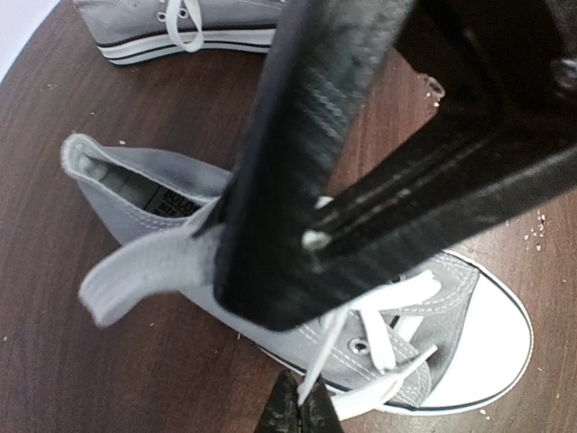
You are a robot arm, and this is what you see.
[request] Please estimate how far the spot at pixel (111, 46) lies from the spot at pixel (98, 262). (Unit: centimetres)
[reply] Approx. 17.5 cm
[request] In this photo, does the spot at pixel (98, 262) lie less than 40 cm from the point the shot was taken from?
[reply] Yes
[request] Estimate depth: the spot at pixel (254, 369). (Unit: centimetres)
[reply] Approx. 15.7 cm
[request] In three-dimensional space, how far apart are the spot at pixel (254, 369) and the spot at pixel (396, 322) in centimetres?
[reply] Approx. 8.6 cm
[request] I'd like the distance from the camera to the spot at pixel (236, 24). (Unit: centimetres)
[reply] Approx. 17.8 cm
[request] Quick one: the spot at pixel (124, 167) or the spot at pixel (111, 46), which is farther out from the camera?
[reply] The spot at pixel (111, 46)
